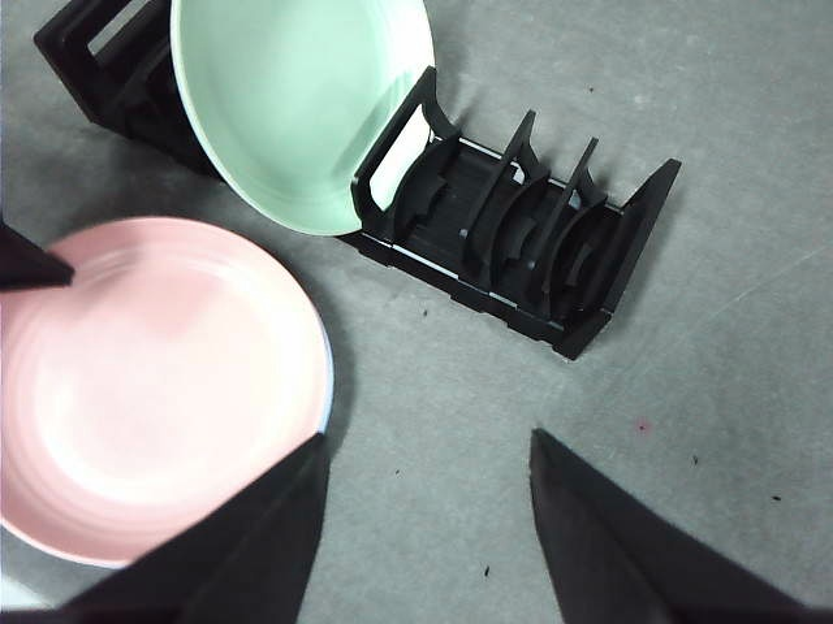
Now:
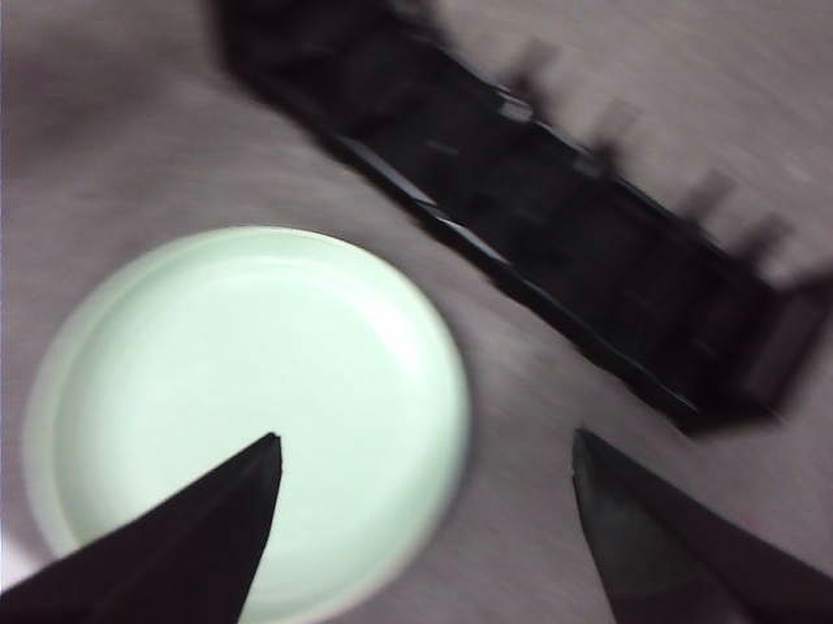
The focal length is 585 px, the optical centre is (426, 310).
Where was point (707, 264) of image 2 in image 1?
[558, 197]
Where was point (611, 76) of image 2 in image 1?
[451, 52]
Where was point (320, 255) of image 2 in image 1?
[194, 259]
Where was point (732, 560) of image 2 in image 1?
on the gripper
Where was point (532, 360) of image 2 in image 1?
[411, 315]
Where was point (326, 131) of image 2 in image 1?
[189, 154]
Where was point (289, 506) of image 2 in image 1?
[197, 482]
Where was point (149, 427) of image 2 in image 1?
[61, 436]
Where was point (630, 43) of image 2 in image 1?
[466, 20]
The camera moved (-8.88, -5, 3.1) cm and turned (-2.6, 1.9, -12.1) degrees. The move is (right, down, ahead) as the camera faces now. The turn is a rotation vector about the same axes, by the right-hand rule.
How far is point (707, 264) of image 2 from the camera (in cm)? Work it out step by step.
Same point in image 1: (558, 197)
Lens distortion: small
With the camera's turn undone = (558, 197) rotated by (2.6, -1.9, 12.1) degrees = (562, 199)
Shift in x = 562 − 707 = -145 px
Pixels from centre = 562 − 426 = 136 px
Depth = (focal length × move right − pixels from centre × move ahead) / shift = (585 × (-8.88) − 136 × 3.1) / (-145) = (-5194.8 − 421.6) / (-145) = -5616.4 / (-145) = 38.7 cm
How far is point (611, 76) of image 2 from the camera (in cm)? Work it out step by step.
Same point in image 1: (451, 52)
Lens distortion: small
With the camera's turn undone = (451, 52) rotated by (2.6, -1.9, 12.1) degrees = (489, 30)
Shift in x = 489 − 611 = -122 px
Pixels from centre = 489 − 426 = 63 px
Depth = (focal length × move right − pixels from centre × move ahead) / shift = (585 × (-8.88) − 63 × 3.1) / (-122) = (-5194.8 − 195.3) / (-122) = -5390.1 / (-122) = 44.2 cm
